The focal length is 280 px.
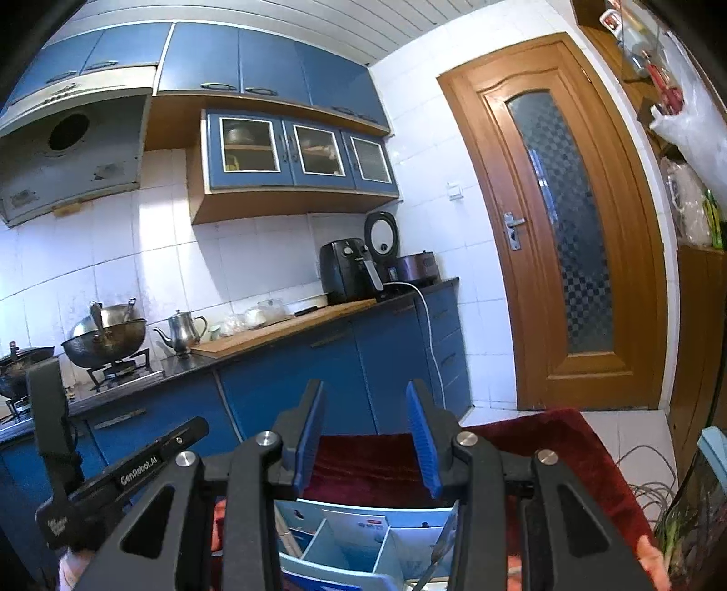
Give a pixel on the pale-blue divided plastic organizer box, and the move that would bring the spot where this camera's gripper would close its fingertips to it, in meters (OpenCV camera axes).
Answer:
[344, 541], offset (-0.020, 0.175, 0.068)

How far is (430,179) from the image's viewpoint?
1380 mm

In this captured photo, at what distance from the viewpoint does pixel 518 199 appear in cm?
107.8

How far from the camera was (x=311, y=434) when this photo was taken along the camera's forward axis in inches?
3.41

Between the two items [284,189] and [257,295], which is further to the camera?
[257,295]

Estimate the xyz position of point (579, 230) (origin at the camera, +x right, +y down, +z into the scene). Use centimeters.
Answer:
(95.8, -38.1, 92.4)

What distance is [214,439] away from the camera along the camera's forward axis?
58.0 cm

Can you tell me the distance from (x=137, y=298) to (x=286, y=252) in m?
0.76

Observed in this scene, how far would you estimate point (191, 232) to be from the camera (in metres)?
1.01

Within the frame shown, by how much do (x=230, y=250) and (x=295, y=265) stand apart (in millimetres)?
345

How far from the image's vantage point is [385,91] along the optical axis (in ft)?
4.43

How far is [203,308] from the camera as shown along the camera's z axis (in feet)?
3.38

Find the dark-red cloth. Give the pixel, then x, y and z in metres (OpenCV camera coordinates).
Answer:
[567,436], at (0.302, 0.178, 0.303)

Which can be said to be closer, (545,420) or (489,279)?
(545,420)

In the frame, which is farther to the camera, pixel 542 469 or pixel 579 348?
pixel 579 348

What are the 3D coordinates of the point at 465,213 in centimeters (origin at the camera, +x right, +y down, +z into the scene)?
(52.3, -52.6, 130.6)

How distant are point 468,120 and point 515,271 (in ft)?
2.67

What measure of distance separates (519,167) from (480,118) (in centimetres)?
33.3

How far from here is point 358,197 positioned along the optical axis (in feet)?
4.51
